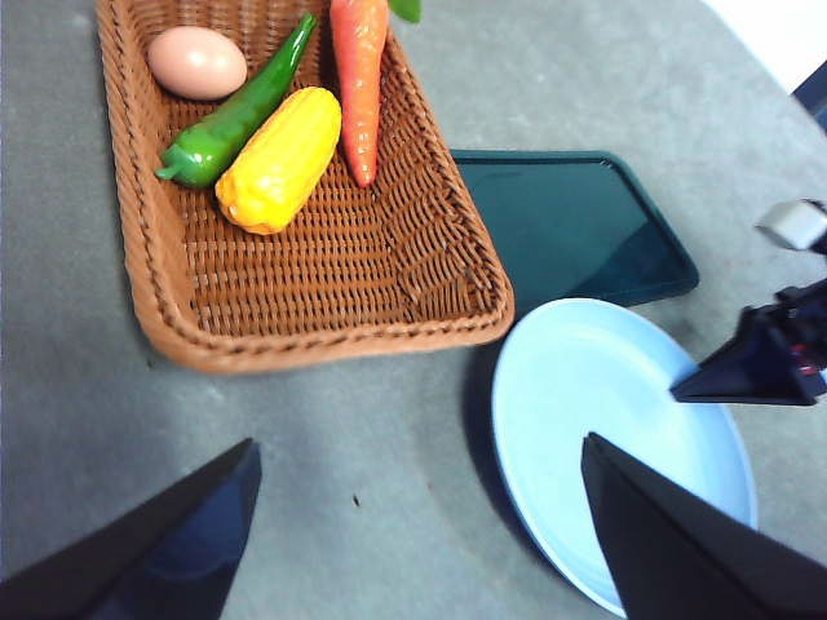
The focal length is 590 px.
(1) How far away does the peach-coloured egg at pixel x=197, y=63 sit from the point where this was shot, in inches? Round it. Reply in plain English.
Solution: The range from the camera to the peach-coloured egg at pixel x=197, y=63 is 14 in.
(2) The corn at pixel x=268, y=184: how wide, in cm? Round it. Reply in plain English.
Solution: A gripper closing on the corn at pixel x=268, y=184 needs an opening of about 4 cm.
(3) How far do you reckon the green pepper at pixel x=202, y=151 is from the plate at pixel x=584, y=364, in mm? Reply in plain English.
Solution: The actual distance between the green pepper at pixel x=202, y=151 and the plate at pixel x=584, y=364 is close to 284 mm.
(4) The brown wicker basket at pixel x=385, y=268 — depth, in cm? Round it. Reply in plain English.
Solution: From the viewpoint of this photo, the brown wicker basket at pixel x=385, y=268 is 38 cm away.
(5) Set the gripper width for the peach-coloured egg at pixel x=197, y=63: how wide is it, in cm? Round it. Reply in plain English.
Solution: In reality, the peach-coloured egg at pixel x=197, y=63 is 6 cm wide.
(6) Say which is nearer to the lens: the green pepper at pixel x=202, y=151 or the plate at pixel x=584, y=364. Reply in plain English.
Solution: Between the green pepper at pixel x=202, y=151 and the plate at pixel x=584, y=364, the one closer to the camera is the green pepper.
